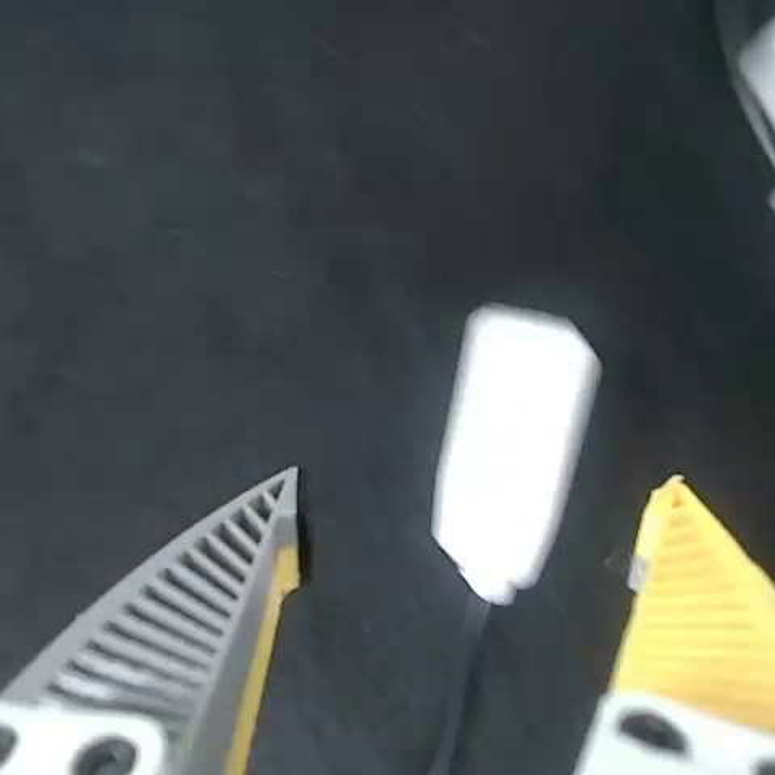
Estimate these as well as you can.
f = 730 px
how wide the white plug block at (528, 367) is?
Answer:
2.9 cm
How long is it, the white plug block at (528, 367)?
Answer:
6.7 cm
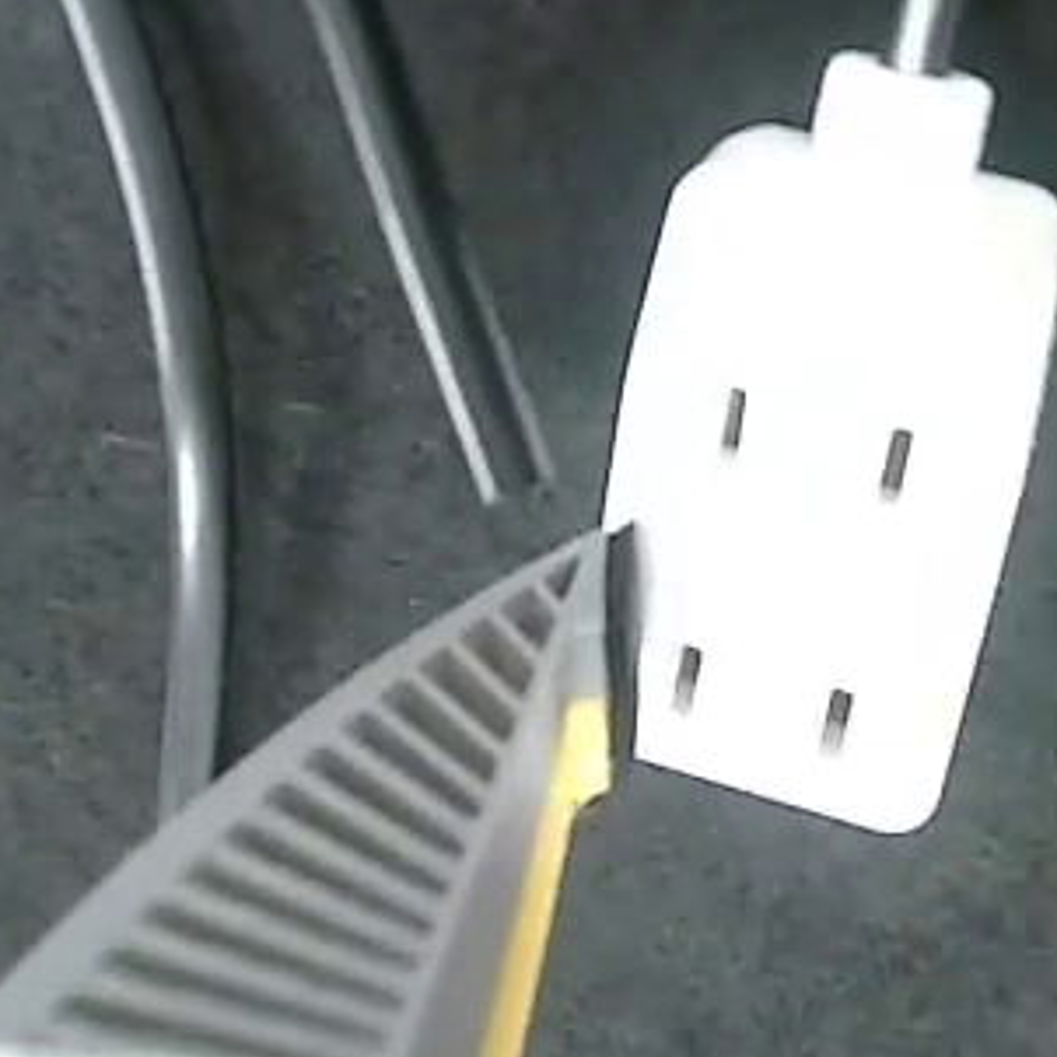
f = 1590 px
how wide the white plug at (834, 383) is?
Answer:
2.9 cm
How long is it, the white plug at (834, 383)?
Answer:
5.2 cm
